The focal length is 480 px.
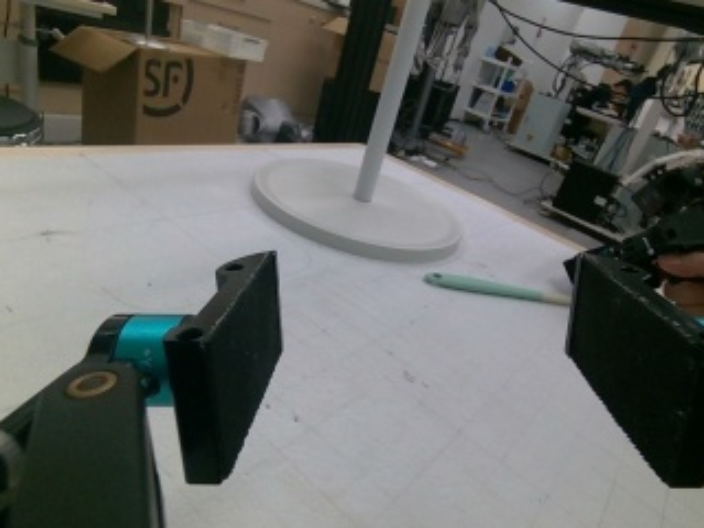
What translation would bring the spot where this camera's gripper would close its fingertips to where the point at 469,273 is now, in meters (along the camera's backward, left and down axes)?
(-0.297, -0.086, 0.001)

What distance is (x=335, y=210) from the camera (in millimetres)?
425

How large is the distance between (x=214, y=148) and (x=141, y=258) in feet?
0.840

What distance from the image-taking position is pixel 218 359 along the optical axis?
0.244 ft

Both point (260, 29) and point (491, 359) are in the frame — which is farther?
point (260, 29)

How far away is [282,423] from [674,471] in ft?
0.555

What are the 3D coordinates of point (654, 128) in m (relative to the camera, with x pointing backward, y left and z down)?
(-2.978, -1.973, -0.883)

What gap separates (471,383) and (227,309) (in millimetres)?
222

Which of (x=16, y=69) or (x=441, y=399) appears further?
(x=16, y=69)

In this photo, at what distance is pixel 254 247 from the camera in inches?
13.81

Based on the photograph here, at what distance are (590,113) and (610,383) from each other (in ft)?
14.647

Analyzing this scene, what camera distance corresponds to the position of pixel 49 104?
2268 mm

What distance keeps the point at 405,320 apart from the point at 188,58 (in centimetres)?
171.6

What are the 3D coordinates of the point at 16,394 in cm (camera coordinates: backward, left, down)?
(-19.4, 13.1, 5.1)

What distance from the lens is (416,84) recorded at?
3.308 metres

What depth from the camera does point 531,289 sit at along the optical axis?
1.348 feet

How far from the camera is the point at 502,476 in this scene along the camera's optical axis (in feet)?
0.711

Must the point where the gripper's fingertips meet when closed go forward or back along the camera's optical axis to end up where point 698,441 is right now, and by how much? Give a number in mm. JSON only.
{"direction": "back", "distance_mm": 46}

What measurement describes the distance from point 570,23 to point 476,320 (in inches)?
194.26

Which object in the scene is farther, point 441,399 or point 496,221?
point 496,221

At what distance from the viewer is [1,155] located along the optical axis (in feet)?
1.237

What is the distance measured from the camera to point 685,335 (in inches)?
2.64

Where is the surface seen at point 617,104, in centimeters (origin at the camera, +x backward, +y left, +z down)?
(-388.7, -224.4, -135.1)

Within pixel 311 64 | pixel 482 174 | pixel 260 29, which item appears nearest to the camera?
pixel 260 29

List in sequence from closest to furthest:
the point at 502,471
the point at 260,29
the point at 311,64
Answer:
the point at 502,471 < the point at 260,29 < the point at 311,64

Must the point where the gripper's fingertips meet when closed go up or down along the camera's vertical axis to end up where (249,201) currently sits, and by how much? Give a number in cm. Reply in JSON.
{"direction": "up", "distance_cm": 6.2}

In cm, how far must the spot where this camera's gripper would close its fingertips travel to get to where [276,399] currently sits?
13.6
